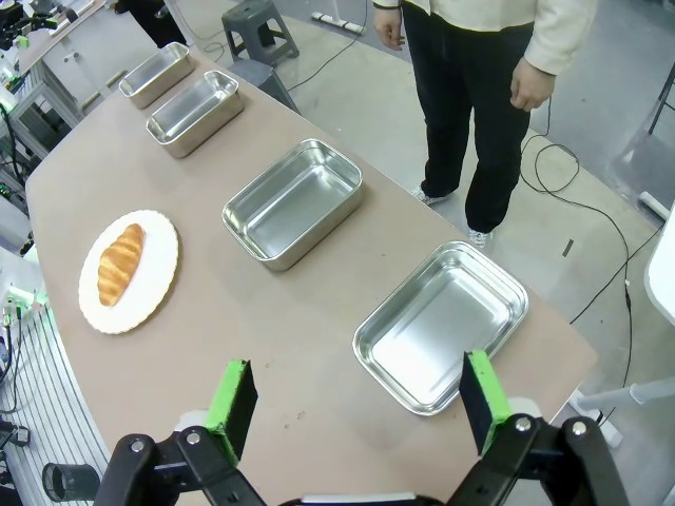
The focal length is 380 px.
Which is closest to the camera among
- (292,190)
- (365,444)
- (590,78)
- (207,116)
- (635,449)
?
(365,444)

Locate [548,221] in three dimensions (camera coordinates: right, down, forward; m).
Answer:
(0.875, -0.163, 1.409)

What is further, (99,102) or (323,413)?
(99,102)

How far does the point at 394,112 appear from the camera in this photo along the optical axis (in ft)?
5.930

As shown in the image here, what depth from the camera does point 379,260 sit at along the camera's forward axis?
1.645 ft

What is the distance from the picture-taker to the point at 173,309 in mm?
530

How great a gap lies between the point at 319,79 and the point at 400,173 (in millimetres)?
837

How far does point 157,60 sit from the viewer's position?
80.3 cm

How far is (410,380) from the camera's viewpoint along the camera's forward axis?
0.431 m

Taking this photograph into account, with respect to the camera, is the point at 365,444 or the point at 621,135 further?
the point at 621,135

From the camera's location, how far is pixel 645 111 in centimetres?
153.1

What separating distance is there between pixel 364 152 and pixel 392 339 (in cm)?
142.8

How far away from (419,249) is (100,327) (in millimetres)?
510

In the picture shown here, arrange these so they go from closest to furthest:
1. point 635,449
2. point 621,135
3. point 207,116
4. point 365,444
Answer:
point 365,444, point 207,116, point 635,449, point 621,135

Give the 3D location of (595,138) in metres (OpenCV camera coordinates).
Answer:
(1.282, -0.611, 1.523)

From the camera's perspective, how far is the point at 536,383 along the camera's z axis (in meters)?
0.397

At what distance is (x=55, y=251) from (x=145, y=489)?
79.7 cm

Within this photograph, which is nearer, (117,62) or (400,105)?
(400,105)

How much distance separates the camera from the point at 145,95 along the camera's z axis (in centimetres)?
74.5

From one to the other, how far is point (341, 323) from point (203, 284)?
219mm

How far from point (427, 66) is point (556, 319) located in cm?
73.7

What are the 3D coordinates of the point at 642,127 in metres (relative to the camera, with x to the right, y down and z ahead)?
(1.655, -0.729, 1.495)

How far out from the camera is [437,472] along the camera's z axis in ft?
1.236
